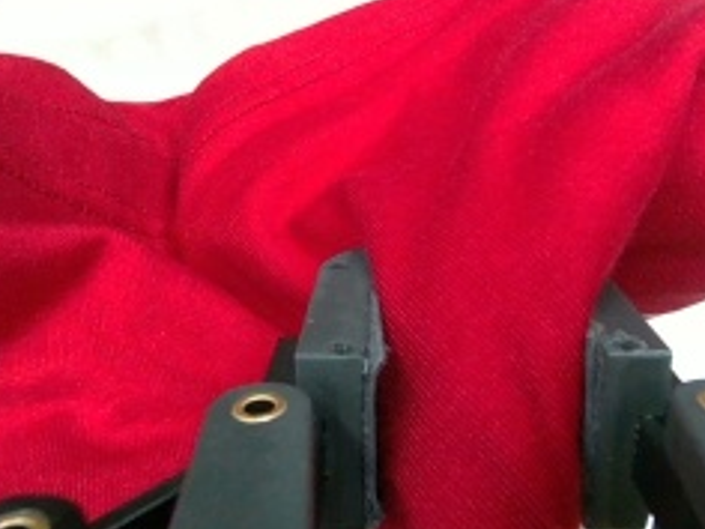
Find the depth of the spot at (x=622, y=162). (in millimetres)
82 mm
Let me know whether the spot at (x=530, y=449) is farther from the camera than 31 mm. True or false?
true
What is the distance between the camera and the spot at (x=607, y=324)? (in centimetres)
7.6 cm
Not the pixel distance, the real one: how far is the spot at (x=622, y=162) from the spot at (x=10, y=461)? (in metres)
0.096 m
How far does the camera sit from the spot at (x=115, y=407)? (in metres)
0.102 m
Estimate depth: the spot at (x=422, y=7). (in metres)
0.157 m
